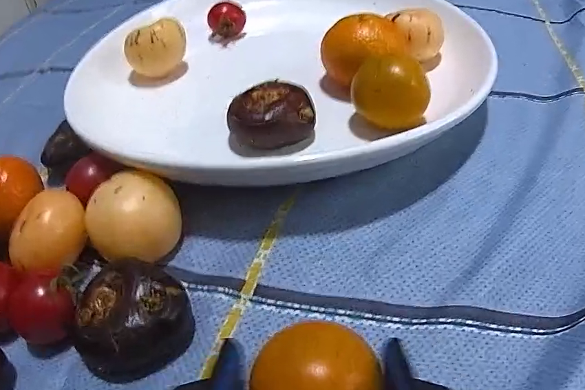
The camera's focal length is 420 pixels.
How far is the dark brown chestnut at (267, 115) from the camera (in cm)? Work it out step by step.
True size ≈ 4.1 cm
Opposite edges: (228, 125), (313, 105)
Size in the image = sqrt((313 - 228)^2 + (125 - 105)^2) = 87 px
Depth = focal length * true size / size in the image = 420 * 4.1 / 87 = 19.8 cm
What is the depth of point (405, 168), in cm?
19.5
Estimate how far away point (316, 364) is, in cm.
10.6
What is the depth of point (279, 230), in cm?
17.5
